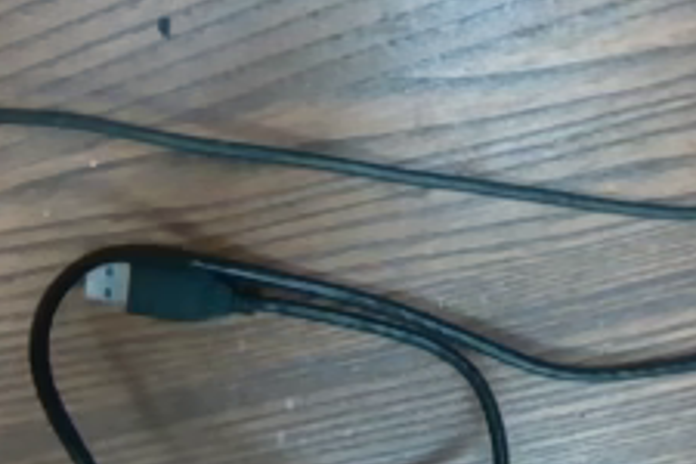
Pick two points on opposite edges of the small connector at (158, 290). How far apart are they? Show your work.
Real size: about 4.2 cm
Edges: (85, 290), (230, 290)
Size in pixels = 230 - 85 = 145 px
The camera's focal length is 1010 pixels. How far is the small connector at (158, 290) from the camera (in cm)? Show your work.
Distance = focal length * real size / size in pixels = 1010 * 4.2 / 145 = 29.3 cm
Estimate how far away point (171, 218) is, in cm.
28.4
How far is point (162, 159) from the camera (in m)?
0.280
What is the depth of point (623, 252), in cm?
29.5
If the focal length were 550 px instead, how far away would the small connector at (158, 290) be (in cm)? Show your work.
Distance = focal length * real size / size in pixels = 550 * 4.2 / 145 = 15.9 cm
